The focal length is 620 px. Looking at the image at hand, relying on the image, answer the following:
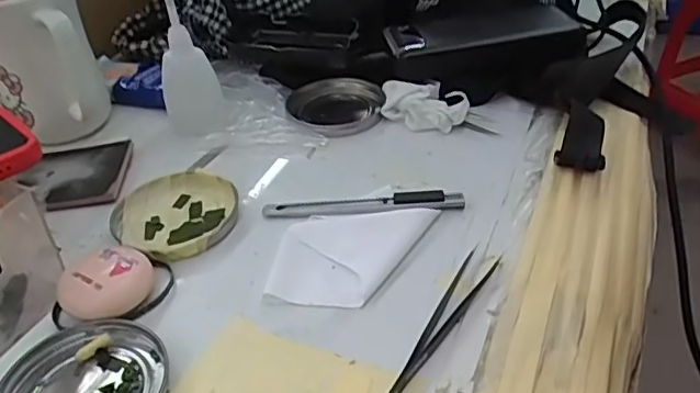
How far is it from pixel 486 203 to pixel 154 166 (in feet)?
0.902

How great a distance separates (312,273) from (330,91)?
0.713 ft

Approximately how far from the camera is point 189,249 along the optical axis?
0.365 metres

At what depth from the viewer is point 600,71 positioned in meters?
0.474

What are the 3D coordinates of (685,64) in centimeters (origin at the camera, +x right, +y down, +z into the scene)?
(104.2, -41.1, 191.9)

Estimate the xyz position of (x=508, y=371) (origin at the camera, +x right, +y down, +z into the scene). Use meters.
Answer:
(0.074, 0.082, 0.288)

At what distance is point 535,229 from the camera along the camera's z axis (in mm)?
357

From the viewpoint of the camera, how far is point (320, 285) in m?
0.342

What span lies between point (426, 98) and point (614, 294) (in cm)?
20.9

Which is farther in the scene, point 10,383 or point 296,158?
point 296,158

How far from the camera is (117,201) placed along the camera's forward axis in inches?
16.13

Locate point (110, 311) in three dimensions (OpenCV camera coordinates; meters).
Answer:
(-0.125, 0.060, 0.322)

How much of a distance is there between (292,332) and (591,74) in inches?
12.13

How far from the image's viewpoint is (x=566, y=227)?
13.99 inches

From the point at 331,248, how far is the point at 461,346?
99 millimetres

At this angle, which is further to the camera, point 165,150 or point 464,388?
point 165,150

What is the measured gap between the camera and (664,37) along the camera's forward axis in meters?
1.741

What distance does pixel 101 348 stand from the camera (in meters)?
0.311

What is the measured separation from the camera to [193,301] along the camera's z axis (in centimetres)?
34.7

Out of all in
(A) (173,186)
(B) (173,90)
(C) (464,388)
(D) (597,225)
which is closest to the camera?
(C) (464,388)

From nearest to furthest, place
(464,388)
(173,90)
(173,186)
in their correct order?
(464,388) < (173,186) < (173,90)

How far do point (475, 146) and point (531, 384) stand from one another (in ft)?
0.652

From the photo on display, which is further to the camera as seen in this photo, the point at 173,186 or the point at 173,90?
the point at 173,90
